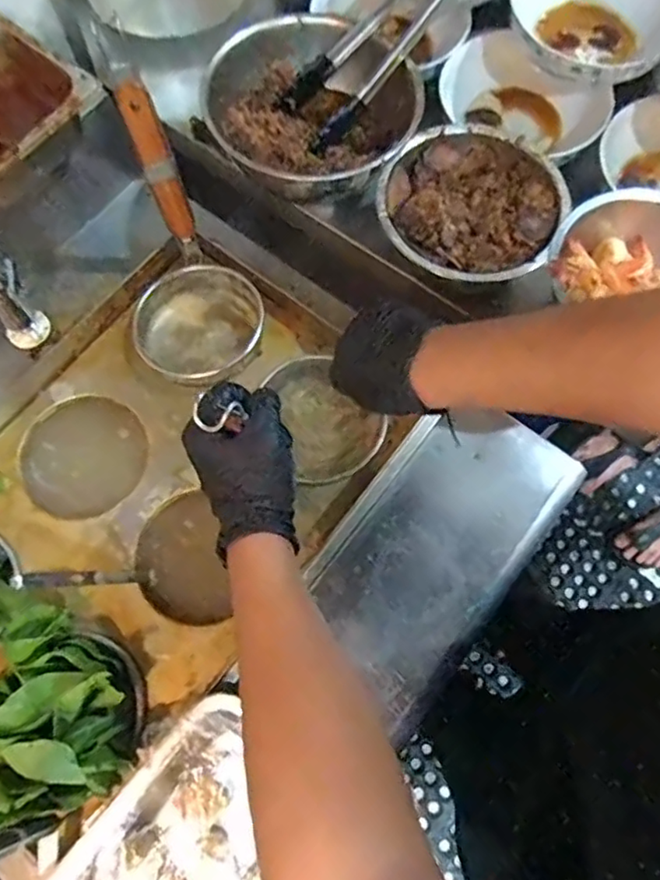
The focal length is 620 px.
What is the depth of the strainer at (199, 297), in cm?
61.8
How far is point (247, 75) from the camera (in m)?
0.581
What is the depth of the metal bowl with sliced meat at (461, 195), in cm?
58.2
